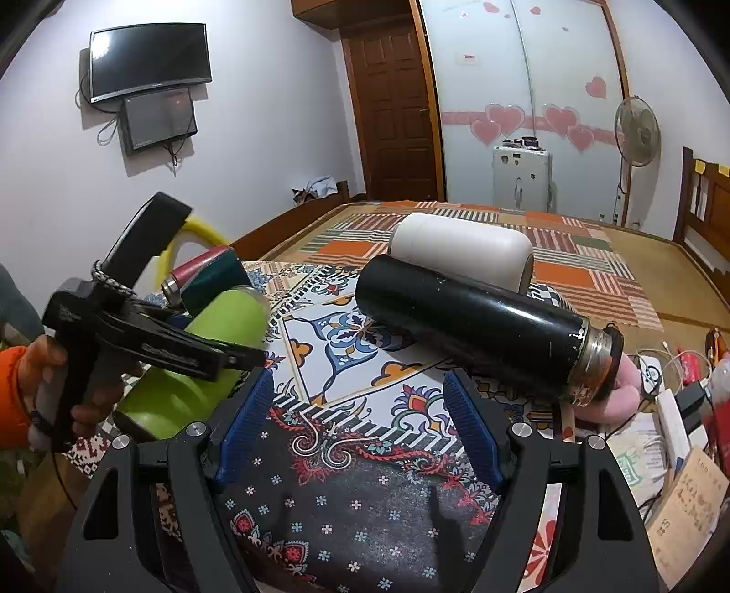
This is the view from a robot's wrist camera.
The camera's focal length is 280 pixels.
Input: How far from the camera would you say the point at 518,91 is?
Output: About 128.7 centimetres.
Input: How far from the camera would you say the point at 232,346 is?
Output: About 17.9 centimetres.
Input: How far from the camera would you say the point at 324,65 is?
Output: About 198.0 centimetres.
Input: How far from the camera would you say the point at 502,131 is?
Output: About 151.9 centimetres.
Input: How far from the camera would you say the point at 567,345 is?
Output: About 13.3 centimetres.
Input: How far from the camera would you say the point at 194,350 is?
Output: About 14.0 centimetres.
